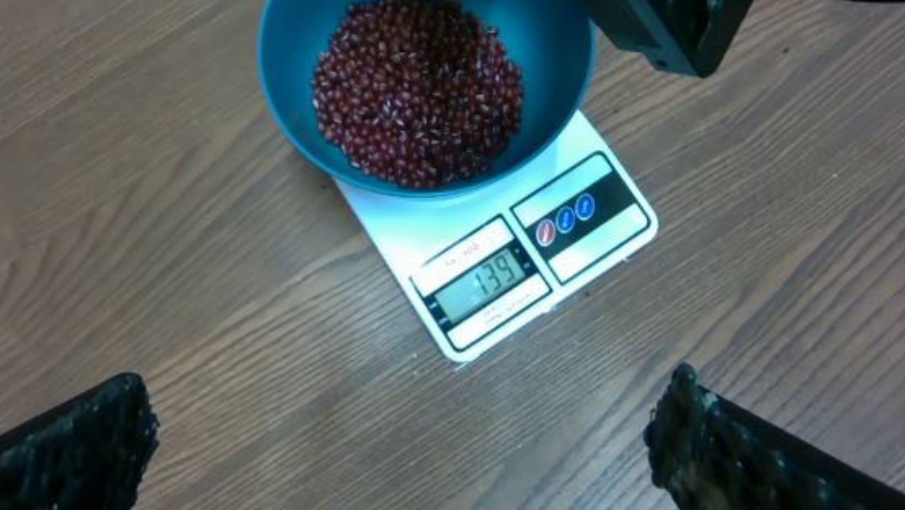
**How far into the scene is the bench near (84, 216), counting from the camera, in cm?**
It's 36cm away.

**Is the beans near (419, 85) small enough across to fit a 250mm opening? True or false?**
True

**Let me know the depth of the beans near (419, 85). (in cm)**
Around 30cm.

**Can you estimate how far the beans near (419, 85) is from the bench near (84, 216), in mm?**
Best guess: 249mm.

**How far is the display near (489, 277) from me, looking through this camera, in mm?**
Looks like 316mm.

